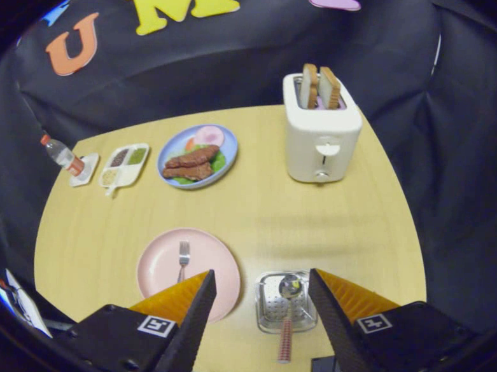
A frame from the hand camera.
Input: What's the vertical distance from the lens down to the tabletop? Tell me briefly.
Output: The camera is at 35.4 cm.
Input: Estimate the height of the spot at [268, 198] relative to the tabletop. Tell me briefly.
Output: It's 0.0 cm up.
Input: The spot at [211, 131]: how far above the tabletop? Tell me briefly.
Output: Its height is 2.7 cm.
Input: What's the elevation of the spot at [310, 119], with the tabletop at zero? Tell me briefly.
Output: Its height is 16.4 cm.
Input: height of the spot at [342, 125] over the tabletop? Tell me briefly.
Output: It's 16.4 cm up.
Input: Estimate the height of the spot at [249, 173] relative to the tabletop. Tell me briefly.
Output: Its height is 0.0 cm.
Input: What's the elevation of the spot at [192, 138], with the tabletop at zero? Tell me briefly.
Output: It's 2.1 cm up.
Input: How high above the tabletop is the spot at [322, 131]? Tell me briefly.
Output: Its height is 15.4 cm.
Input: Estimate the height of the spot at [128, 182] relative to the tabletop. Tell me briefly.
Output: Its height is 1.8 cm.
